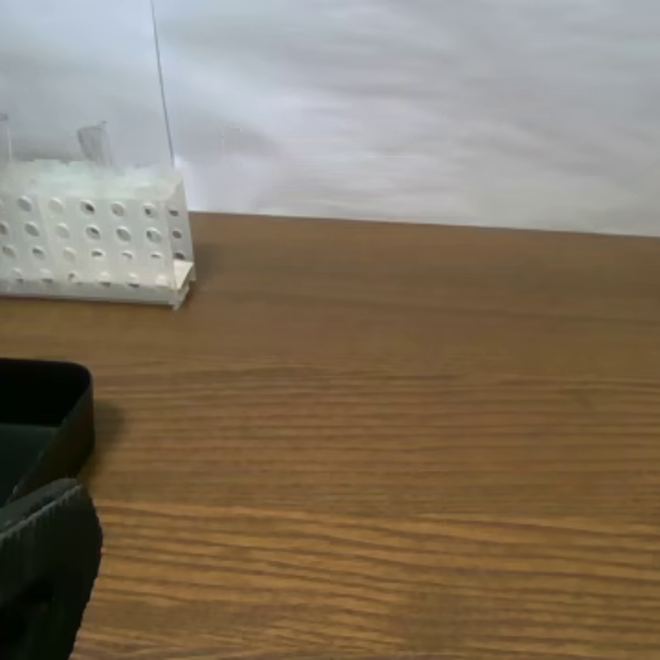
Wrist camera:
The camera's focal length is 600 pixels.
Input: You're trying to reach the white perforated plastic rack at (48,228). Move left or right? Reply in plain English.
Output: Horizontally, the white perforated plastic rack at (48,228) is offset from the gripper to the left.
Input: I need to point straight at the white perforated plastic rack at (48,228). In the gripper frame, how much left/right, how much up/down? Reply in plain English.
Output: The in-plane displacement from the gripper axis to the white perforated plastic rack at (48,228) amounts to 252 mm to the left and 63 mm down.
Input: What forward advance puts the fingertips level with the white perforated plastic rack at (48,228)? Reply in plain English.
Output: The forward offset of the white perforated plastic rack at (48,228) from the gripper's fingertips along the gripper's axis is 341 mm.
